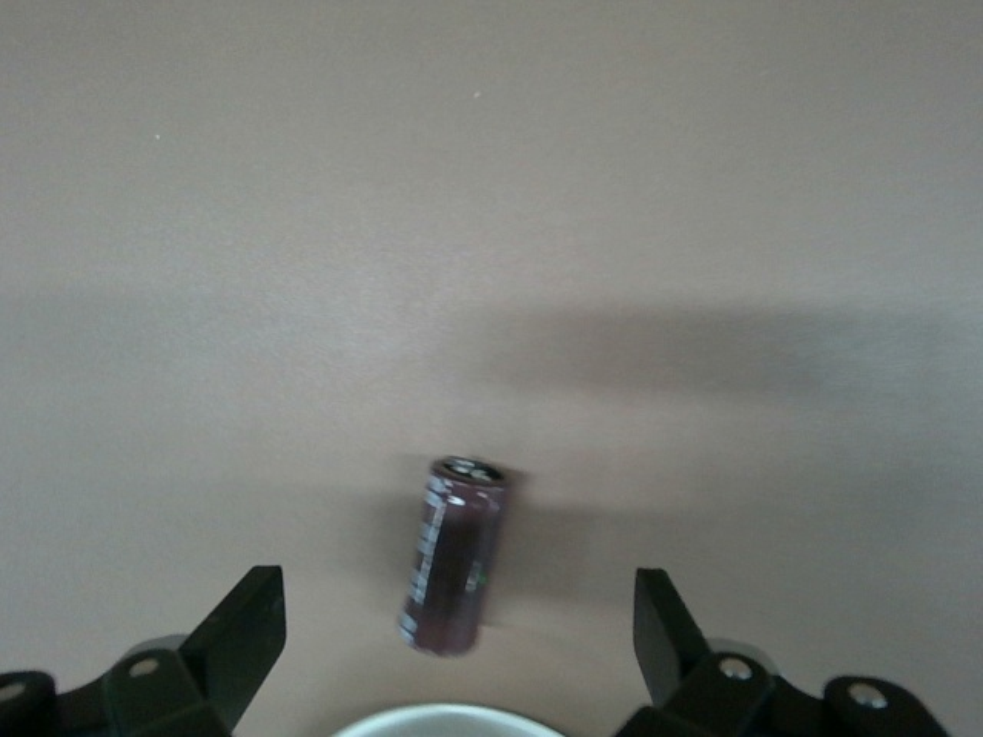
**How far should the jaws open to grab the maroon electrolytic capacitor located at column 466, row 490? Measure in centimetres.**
Approximately 2.5 cm.

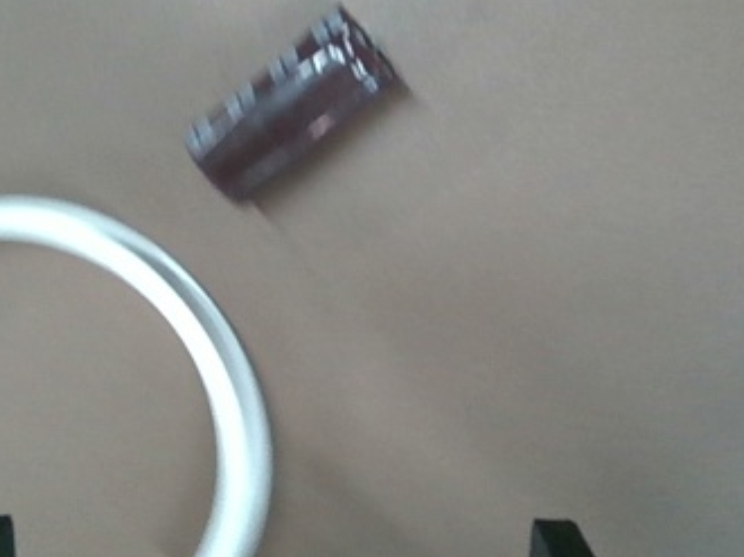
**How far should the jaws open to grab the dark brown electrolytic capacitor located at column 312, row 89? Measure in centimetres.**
Approximately 2.6 cm.

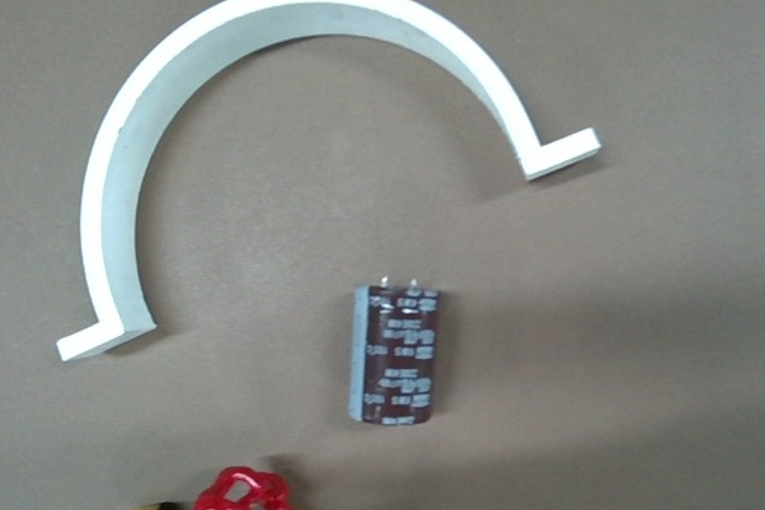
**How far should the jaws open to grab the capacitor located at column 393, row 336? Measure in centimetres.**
Approximately 2.8 cm.

